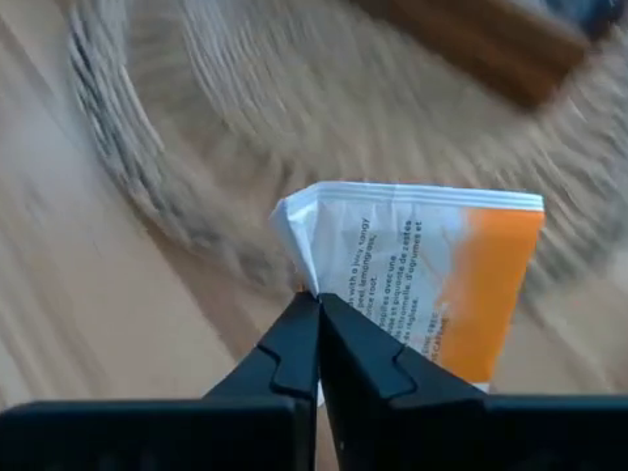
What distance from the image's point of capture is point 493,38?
0.235 m

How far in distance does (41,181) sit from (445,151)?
217 millimetres

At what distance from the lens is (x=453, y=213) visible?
4.32 inches

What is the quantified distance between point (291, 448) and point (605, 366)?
223 millimetres

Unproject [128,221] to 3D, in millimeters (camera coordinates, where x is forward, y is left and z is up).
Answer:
(207, 93, 7)

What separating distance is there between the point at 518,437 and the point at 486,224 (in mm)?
81

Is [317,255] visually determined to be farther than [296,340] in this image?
Yes

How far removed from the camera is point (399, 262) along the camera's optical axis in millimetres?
112

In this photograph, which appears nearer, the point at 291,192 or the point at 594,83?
the point at 291,192

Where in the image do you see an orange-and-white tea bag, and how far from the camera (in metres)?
(431, 283), 0.113 metres

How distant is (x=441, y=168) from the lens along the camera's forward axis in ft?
0.770

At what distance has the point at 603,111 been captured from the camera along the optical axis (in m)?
0.262

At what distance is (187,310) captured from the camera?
0.635ft

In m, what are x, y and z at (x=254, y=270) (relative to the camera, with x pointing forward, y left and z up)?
(0.202, 0.029, -0.017)

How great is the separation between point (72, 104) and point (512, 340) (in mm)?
261

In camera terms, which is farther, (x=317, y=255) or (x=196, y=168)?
(x=196, y=168)

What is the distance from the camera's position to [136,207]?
0.210 metres

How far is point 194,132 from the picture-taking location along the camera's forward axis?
0.746ft
